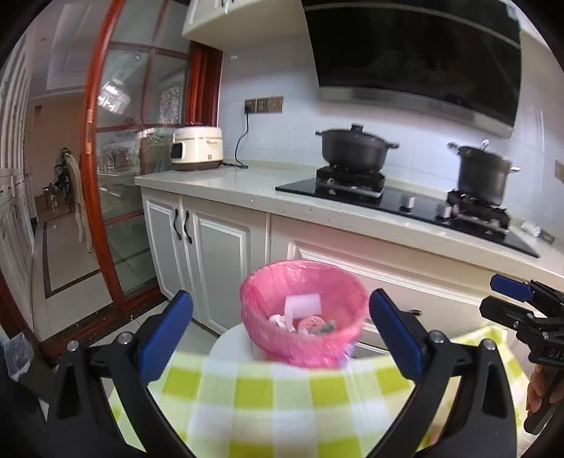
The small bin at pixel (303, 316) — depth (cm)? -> 49.8 cm
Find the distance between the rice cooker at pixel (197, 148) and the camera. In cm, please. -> 94.2 cm
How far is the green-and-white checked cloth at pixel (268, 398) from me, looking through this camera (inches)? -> 9.7 in
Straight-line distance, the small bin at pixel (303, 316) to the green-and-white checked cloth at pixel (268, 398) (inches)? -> 10.4 in
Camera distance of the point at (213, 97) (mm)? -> 1160 mm
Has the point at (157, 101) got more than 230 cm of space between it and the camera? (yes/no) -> no
